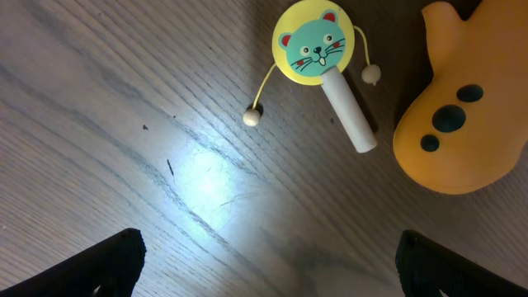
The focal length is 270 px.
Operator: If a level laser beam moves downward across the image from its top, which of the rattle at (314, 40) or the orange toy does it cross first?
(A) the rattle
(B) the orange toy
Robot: A
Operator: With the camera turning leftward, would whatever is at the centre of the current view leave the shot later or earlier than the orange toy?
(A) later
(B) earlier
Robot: A
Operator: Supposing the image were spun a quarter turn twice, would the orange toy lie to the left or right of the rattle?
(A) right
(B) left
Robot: B
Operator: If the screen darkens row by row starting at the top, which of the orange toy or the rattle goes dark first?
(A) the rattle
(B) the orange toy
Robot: A
